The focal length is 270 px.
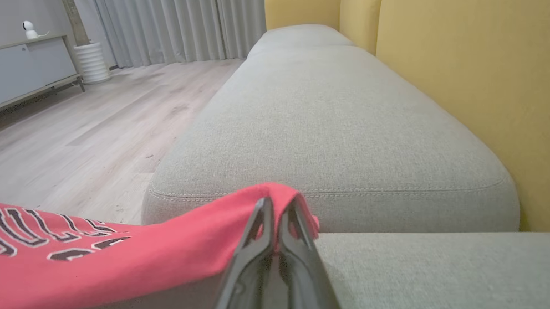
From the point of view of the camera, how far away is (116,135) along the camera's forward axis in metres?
1.528

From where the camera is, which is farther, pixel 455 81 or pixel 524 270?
pixel 455 81

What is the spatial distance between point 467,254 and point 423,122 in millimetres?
302

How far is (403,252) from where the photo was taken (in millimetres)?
216

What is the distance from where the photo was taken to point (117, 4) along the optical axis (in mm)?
3247

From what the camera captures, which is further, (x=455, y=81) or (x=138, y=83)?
(x=138, y=83)

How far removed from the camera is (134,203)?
3.055 ft

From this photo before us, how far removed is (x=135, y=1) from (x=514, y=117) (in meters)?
3.823

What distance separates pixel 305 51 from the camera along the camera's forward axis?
110.5cm

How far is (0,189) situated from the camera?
1110 millimetres

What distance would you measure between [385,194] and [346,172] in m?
0.055

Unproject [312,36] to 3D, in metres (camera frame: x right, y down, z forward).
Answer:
(0.206, -0.637, 1.555)

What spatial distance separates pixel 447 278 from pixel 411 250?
0.035 m

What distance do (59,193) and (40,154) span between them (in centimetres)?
53.1

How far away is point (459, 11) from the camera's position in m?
0.571

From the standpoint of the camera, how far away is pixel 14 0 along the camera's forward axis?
7.291 feet

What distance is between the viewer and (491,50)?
464mm

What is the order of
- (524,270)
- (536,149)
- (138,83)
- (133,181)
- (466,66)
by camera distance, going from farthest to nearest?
1. (138,83)
2. (133,181)
3. (466,66)
4. (536,149)
5. (524,270)

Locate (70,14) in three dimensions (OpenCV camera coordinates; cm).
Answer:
(-193.5, -132.3, 263.3)

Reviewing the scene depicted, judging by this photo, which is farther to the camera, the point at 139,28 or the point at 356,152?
the point at 139,28

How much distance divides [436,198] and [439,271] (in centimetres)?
17.0

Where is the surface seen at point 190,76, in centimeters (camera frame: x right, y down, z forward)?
(-81.1, -74.2, 269.7)

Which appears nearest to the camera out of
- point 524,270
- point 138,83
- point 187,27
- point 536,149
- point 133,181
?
point 524,270
